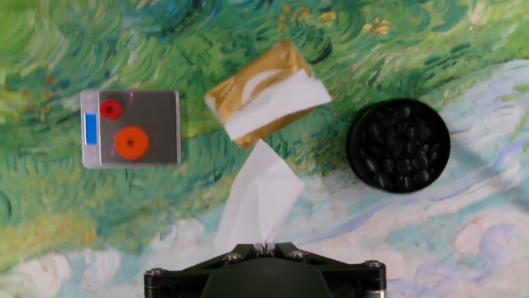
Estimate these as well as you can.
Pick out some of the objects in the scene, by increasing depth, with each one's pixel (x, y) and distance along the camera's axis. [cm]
gold tissue pack: [269, 72]; 47.3 cm
black pebble: [375, 129]; 50.0 cm
black pebble: [386, 120]; 50.2 cm
orange disc: [131, 142]; 50.2 cm
black round bowl: [395, 146]; 50.3 cm
red ring: [111, 109]; 50.4 cm
silver digital scale: [121, 128]; 50.4 cm
black pebble: [371, 164]; 50.5 cm
black pebble: [410, 148]; 50.5 cm
black pebble: [387, 165]; 50.6 cm
black pebble: [403, 112]; 50.6 cm
black pebble: [419, 161]; 50.7 cm
black pebble: [413, 132]; 50.8 cm
black pebble: [421, 177]; 50.8 cm
black pebble: [382, 180]; 50.8 cm
black pebble: [403, 166]; 50.9 cm
black pebble: [405, 183]; 50.9 cm
black pebble: [424, 132]; 51.0 cm

